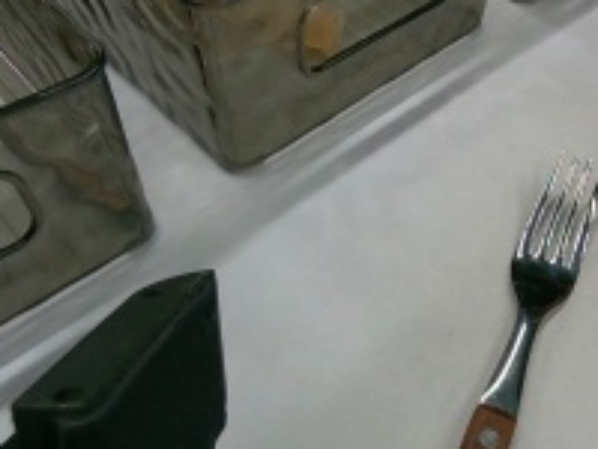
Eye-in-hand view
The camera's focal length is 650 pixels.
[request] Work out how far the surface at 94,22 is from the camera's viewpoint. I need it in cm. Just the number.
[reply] 28.1
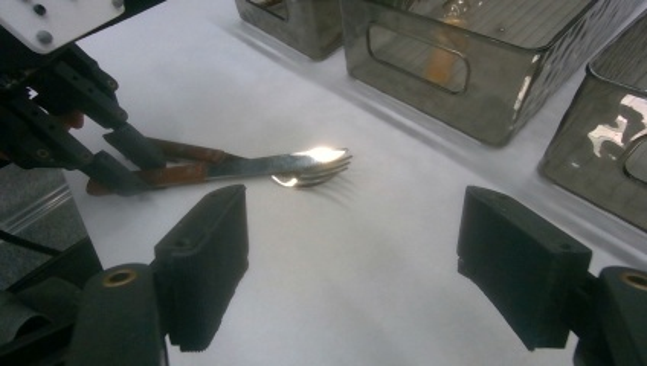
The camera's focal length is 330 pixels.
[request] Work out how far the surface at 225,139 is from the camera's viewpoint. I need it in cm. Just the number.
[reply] 27.7
